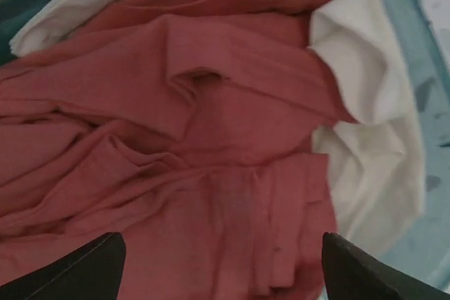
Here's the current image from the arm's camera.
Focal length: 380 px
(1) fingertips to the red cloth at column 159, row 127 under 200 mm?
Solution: yep
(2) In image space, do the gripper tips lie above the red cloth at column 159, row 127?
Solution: nope
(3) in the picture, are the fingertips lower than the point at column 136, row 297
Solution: nope
